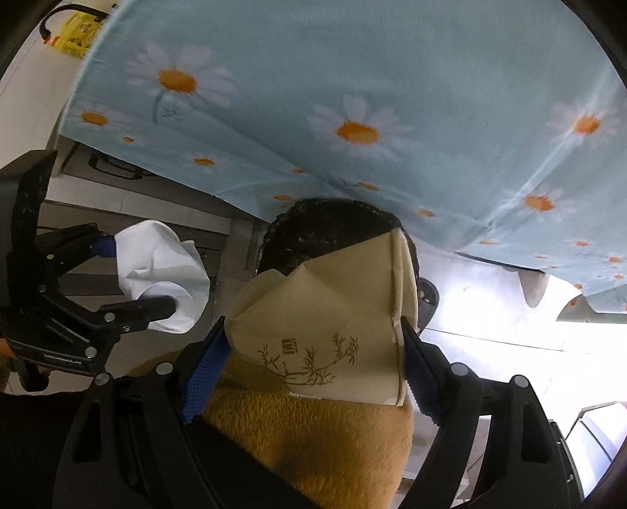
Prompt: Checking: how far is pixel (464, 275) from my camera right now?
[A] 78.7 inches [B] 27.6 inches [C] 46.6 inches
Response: [B]

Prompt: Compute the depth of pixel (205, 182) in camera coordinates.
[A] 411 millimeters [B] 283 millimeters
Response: [B]

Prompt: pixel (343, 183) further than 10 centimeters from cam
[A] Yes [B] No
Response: [A]

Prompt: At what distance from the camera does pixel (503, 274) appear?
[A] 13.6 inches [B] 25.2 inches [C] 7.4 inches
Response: [B]

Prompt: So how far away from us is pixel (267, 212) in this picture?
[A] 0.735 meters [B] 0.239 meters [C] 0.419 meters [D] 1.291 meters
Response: [C]

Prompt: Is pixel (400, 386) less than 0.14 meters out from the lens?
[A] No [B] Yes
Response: [B]

